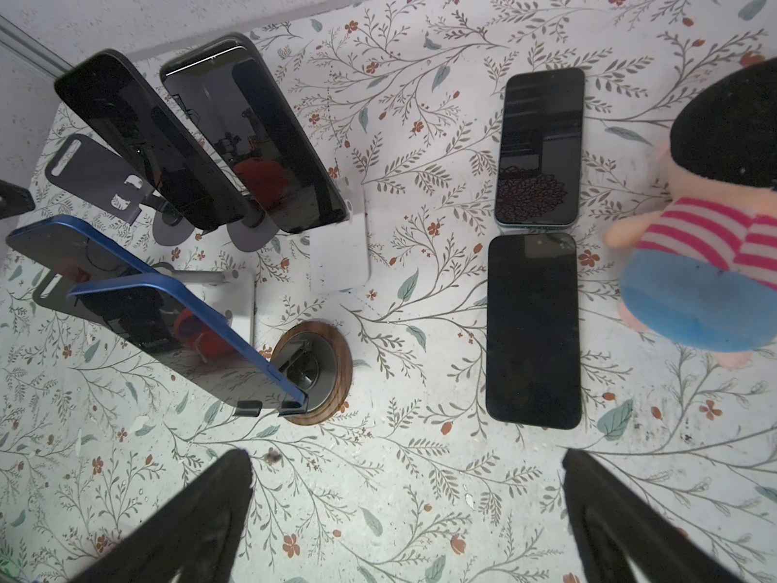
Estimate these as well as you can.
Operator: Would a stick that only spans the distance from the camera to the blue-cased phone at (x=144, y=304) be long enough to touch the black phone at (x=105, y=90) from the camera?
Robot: No.
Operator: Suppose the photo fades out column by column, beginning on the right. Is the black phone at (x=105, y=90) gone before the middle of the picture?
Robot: No.
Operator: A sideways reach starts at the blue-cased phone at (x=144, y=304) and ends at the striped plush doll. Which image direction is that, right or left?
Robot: Right.
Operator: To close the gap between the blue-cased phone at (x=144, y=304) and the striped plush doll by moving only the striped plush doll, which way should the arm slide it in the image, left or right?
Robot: Left.
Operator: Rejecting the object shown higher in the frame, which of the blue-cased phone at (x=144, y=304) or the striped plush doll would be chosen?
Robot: The blue-cased phone.
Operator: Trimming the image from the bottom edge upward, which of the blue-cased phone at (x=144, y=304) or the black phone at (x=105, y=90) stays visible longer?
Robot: The black phone.
